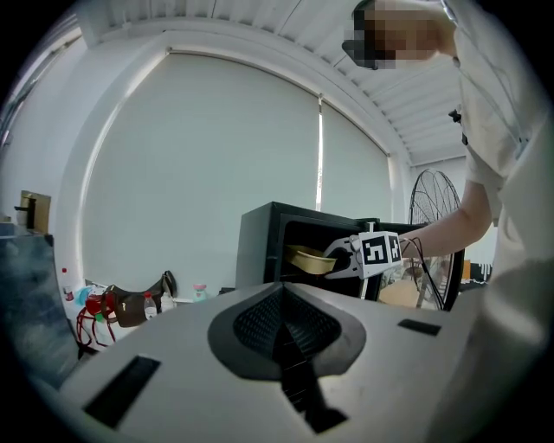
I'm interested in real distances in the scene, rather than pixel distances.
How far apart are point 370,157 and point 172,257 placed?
95.22 inches

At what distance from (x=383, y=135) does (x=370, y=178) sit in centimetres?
99.3

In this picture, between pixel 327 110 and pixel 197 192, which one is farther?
pixel 327 110

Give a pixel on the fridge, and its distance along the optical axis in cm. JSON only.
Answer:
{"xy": [259, 238], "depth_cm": 28.7}

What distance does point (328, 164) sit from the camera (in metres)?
1.162

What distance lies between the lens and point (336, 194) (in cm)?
119.2

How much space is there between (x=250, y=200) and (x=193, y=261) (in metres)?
0.524

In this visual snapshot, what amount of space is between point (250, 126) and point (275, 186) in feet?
1.634

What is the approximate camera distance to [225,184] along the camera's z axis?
0.773 m

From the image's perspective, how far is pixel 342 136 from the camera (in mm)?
1292

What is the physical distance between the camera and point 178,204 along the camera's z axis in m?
0.650

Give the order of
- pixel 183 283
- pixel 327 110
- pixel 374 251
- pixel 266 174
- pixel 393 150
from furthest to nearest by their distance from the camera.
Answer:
pixel 393 150
pixel 327 110
pixel 266 174
pixel 183 283
pixel 374 251

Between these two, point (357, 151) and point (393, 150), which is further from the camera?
point (393, 150)

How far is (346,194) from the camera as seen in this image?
126.3 centimetres

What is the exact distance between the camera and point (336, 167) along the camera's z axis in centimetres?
121.0

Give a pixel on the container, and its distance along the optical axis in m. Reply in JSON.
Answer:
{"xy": [308, 257], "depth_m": 0.322}

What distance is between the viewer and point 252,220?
360 millimetres

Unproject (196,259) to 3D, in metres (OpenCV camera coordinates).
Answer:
(-0.488, 0.232, 0.690)

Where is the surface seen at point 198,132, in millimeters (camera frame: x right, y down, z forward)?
(-525, -577, 685)
